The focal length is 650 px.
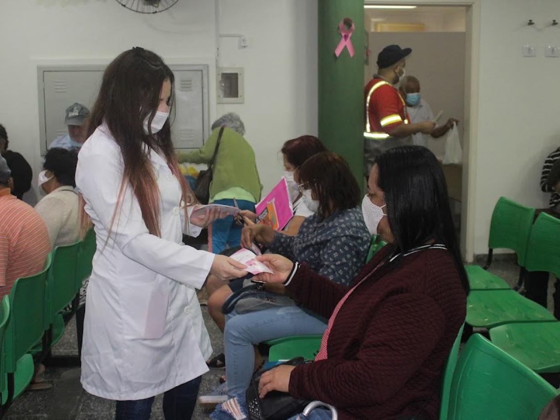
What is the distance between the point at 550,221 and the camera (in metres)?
3.22

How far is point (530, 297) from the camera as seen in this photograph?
3.53 metres

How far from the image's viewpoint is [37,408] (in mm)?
3156

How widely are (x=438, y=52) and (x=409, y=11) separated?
60.0 inches

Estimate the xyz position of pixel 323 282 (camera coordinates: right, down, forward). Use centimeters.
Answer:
(15, 24, 216)

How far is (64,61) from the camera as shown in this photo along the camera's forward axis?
18.7 ft

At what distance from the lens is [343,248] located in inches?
106

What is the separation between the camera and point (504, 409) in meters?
1.54

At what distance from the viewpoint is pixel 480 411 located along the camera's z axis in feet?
5.27

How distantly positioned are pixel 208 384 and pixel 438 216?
205 centimetres

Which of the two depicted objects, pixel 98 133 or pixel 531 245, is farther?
pixel 531 245

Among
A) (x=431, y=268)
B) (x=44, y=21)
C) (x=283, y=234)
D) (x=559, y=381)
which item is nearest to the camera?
(x=431, y=268)

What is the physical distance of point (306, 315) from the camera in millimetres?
2655

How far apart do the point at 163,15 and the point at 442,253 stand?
4.66 m

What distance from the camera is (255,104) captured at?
19.4ft

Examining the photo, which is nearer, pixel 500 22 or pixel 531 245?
pixel 531 245

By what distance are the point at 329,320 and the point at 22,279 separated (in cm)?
111

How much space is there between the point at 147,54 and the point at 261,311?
1224 mm

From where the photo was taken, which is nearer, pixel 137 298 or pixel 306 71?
pixel 137 298

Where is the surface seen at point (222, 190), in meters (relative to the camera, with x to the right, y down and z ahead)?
(-0.42, -0.14, 4.65)

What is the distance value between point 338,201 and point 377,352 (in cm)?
134

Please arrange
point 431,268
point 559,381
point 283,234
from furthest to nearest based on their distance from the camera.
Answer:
point 283,234 > point 559,381 > point 431,268

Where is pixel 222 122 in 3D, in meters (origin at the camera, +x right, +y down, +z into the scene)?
(-0.45, -0.69, 5.09)
